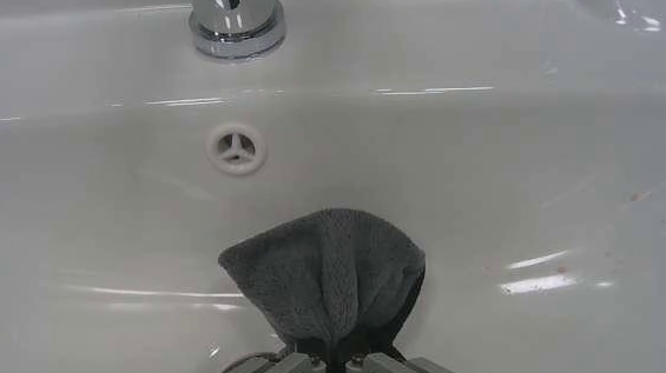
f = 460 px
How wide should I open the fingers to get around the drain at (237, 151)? roughly 3 cm
